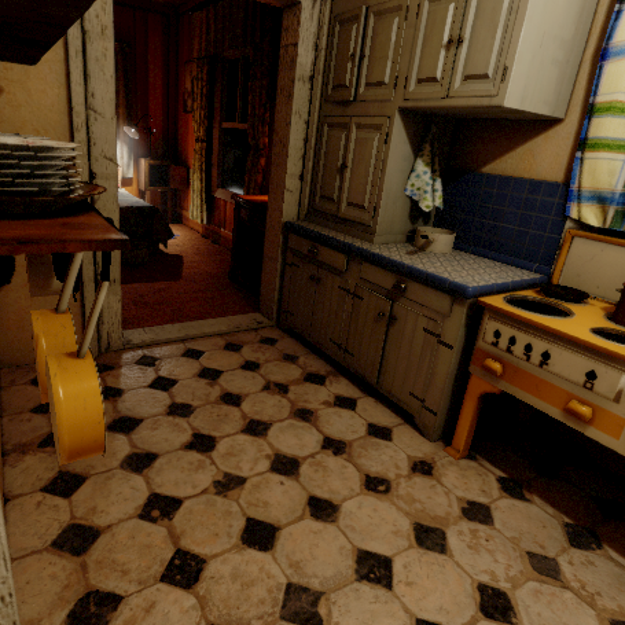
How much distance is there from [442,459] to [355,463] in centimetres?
43

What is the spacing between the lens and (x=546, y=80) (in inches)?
78.1

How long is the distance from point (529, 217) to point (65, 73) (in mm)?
2433

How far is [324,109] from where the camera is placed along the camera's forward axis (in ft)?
9.20

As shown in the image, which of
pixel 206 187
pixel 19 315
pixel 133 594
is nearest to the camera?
pixel 133 594

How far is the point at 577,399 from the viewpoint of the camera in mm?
1687

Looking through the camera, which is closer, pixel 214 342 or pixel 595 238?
pixel 595 238

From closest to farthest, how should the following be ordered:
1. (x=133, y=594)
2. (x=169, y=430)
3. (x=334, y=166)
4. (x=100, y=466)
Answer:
1. (x=133, y=594)
2. (x=100, y=466)
3. (x=169, y=430)
4. (x=334, y=166)

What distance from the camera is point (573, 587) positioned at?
1.60 m

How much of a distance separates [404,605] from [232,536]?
596mm

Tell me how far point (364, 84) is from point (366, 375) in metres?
1.66

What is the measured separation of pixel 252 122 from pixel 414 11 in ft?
7.69

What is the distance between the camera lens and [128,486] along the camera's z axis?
1694 millimetres

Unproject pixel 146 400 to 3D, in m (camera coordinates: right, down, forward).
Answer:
(-0.87, 0.45, 2.24)

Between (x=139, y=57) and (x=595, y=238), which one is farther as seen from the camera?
(x=139, y=57)

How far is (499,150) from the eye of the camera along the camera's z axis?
2.46 m

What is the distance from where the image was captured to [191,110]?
5.76m

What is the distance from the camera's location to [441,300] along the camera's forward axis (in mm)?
2068

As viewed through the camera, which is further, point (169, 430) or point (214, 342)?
point (214, 342)

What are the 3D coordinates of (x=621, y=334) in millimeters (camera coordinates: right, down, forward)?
(1140, 78, 1740)

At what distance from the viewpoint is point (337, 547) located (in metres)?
1.59

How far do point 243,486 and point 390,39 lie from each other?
2304 mm

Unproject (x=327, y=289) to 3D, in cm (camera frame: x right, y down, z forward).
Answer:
(8, -15, 276)
